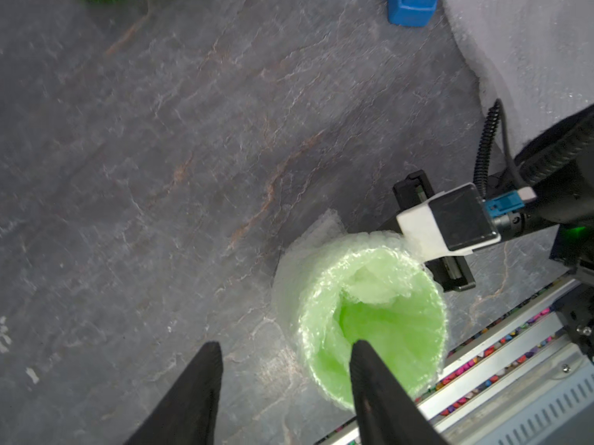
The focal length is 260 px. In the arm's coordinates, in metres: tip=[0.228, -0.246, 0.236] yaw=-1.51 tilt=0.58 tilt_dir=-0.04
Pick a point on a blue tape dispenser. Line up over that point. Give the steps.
Blue tape dispenser: at (412, 0)
Going straight down, the gripper lands at: (269, 275)
Offset right in the picture ≈ 0.171 m
Offset up in the picture ≈ 0.304 m
Picture right, in the arm's axes = (cos(yaw), sin(yaw)) = (cos(-1.51), sin(-1.51)) = (0.061, -0.998)
Picture up, in the arm's axes = (-sin(yaw), cos(yaw)) = (0.998, 0.061)
Move = offset right · picture right + offset up · picture up = 0.171 · (0.061, -0.998) + 0.304 · (0.998, 0.061) = (0.314, -0.152) m
Goal = tip + move = (0.228, -0.246) + (0.314, -0.152) = (0.542, -0.398) m
Length of the move = √(0.314² + (-0.152)²) = 0.349 m
Lined up before the move (within 0.02 m)? 0.349 ≥ 0.02, so no
